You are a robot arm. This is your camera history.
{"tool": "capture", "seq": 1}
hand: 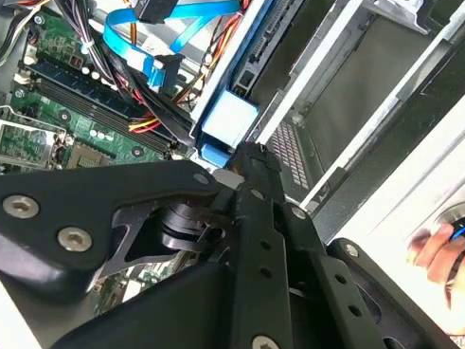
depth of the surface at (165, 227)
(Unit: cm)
I'd say 10.8 cm.
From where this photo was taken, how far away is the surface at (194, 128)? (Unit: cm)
Close to 22.0 cm.
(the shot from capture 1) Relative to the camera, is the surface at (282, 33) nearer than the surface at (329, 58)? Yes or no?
yes
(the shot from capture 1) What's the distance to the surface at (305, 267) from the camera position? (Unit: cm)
Close to 9.9 cm.
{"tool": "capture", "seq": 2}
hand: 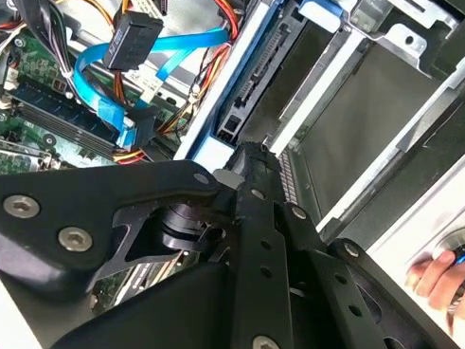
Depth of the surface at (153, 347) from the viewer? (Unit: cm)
I'd estimate 6.0 cm.
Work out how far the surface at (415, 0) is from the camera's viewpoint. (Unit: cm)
About 13.7 cm from the camera.
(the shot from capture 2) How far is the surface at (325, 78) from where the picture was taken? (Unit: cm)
Roughly 16.6 cm from the viewpoint.
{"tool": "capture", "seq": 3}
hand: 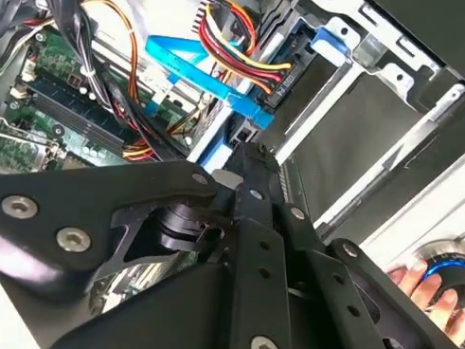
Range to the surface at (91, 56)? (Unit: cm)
Somewhere near 25.7 cm.
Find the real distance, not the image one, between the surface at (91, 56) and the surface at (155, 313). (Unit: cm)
Close to 23.3 cm.
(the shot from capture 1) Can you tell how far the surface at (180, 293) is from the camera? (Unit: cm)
Looks like 7.4 cm.
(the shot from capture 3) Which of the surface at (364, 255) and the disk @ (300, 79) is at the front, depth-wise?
Closer: the surface at (364, 255)
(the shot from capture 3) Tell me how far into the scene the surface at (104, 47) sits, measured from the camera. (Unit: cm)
It's about 33.0 cm away.
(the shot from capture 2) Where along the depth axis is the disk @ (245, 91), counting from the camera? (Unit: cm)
17.4 cm or so.
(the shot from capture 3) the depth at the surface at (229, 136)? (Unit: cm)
About 21.0 cm.
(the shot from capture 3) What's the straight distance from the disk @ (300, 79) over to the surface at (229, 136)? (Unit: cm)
Close to 4.9 cm.
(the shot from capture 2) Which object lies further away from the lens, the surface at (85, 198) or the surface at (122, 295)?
My answer is the surface at (122, 295).
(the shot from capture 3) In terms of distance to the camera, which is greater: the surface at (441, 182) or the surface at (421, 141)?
The surface at (441, 182) is more distant.
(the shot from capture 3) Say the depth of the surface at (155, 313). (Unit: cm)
The surface at (155, 313) sits about 6.7 cm away.
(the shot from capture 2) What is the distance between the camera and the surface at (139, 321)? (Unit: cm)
Approximately 6.3 cm.
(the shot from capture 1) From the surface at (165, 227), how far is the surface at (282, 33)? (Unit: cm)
Around 12.3 cm.
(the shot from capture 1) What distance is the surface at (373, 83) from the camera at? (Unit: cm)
I'd estimate 25.5 cm.
